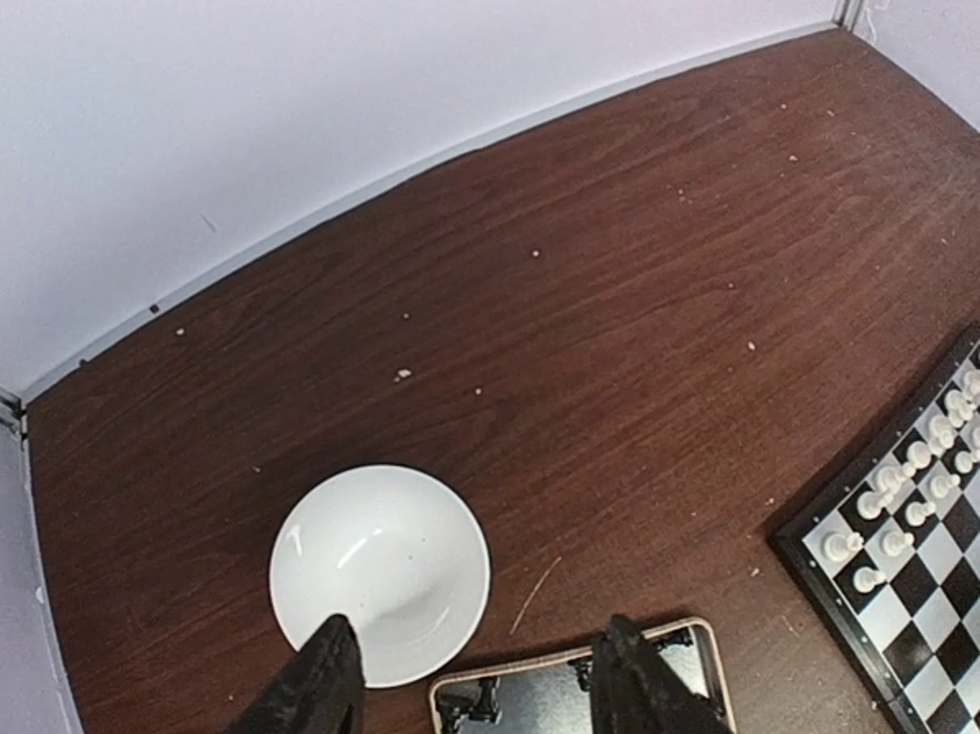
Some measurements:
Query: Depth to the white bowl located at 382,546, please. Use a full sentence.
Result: The estimated depth of the white bowl located at 382,546 from the camera is 31.6 cm.
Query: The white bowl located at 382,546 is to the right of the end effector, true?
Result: no
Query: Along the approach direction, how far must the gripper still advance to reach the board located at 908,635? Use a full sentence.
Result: Only counting the approach direction, the board located at 908,635 is forward of the fingertip plane by 8.7 cm.
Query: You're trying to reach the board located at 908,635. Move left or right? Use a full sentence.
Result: With the gripper as reference, the board located at 908,635 sits to the right.
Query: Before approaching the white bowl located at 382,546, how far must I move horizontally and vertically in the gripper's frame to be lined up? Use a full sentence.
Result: The sideways and vertical offset from the gripper's axis to the white bowl located at 382,546 is 5.7 cm to the left and 14.7 cm down.
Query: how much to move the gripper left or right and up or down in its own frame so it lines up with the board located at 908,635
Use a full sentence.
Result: To line the gripper up with the board located at 908,635 in its own frame, it should move 27.3 cm to the right and 17.1 cm down.
